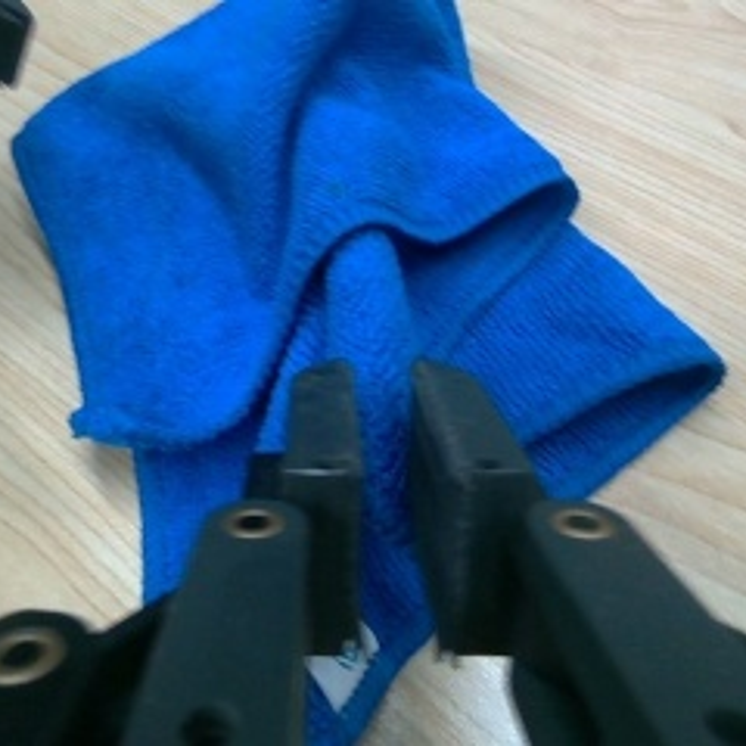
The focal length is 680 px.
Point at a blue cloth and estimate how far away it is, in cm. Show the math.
Location: (303, 209)
Edges: (138, 468), (551, 159)
Apparent size = √((551 - 138)² + (468 - 159)²) = 516 px
Physical size ≈ 12.0 cm
Distance from the camera = focal length · physical size / apparent size = 680 · 12.0 / 516 = 15.8 cm
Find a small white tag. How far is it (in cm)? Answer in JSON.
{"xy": [340, 676], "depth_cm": 10.1}
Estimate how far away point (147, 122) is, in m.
0.186
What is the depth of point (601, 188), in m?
0.191
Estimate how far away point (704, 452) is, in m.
0.142
